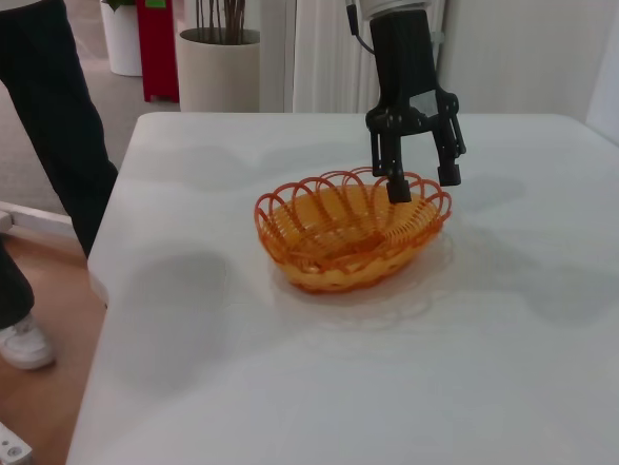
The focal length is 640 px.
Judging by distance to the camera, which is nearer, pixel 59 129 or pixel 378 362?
pixel 378 362

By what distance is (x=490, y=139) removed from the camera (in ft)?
2.59

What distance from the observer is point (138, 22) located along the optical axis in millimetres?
2997

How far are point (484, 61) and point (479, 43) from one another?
0.06m

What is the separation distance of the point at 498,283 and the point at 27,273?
1.75 meters

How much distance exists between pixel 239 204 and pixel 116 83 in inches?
119.14

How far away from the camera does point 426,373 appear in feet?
1.29

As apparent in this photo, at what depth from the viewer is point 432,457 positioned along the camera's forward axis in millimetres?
335

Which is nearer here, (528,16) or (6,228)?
(528,16)

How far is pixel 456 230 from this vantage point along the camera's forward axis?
1.865 feet

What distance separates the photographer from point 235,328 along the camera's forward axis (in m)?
0.43

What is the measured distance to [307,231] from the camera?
542 millimetres

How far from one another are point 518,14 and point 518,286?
866 mm

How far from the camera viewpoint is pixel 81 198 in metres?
1.45

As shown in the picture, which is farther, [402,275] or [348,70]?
[348,70]

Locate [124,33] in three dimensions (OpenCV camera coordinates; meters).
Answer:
(-0.928, -1.001, 3.270)

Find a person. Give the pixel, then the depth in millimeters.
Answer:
(34,143), 1366 millimeters

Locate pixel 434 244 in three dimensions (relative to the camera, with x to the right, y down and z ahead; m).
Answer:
(0.107, 0.010, 0.545)
